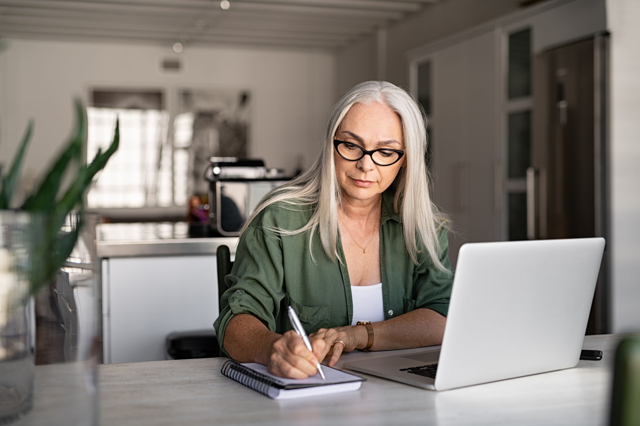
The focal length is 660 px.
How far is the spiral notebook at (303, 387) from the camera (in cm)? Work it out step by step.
Edge pixels: (220, 371), (364, 380)
Real size parallel to the image plane ≈ 22.6 cm
Size in pixels = sqrt((364 - 220)^2 + (380 - 371)^2) = 144 px
Depth = focal length * real size / size in pixels = 660 * 22.6 / 144 = 103.6 cm
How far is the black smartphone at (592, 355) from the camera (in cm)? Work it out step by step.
Edge pixels: (580, 354), (602, 355)
Real size parallel to the image plane ≈ 4.3 cm
Size in pixels = sqrt((602 - 580)^2 + (355 - 354)^2) = 22 px
Depth = focal length * real size / size in pixels = 660 * 4.3 / 22 = 129.0 cm
